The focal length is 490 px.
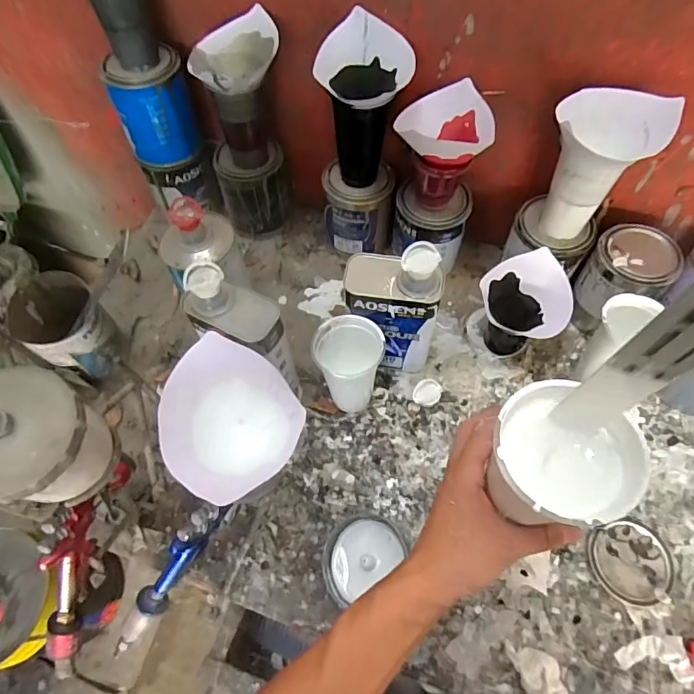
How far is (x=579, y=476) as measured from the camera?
0.969 feet

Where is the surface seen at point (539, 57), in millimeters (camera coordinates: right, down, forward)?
(218, -327, 550)

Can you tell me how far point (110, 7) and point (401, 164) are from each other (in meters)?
0.410

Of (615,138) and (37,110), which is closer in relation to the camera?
(615,138)

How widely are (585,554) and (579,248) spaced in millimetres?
385

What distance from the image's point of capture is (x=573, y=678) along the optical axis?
0.515m

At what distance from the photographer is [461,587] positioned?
322 millimetres

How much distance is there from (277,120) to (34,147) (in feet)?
1.892

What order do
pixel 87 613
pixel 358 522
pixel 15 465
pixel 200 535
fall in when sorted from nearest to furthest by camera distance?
pixel 15 465 → pixel 200 535 → pixel 358 522 → pixel 87 613

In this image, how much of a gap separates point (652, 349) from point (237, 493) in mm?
290

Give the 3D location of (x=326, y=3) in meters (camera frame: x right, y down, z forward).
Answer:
(-0.024, -0.406, 0.575)

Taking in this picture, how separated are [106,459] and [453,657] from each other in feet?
1.376

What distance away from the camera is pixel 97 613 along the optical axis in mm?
1174

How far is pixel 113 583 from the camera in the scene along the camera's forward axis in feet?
3.927

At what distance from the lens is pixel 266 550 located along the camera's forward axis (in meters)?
0.591

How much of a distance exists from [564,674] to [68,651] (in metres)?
0.544

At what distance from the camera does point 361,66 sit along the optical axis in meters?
0.605

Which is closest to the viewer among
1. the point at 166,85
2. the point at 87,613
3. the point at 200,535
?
the point at 200,535

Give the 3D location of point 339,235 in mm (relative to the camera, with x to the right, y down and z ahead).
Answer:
(-11, -173, 754)

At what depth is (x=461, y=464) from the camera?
1.170 ft

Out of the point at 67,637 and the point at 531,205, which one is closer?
the point at 67,637

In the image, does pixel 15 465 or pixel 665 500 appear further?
pixel 665 500

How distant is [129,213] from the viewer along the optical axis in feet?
3.470
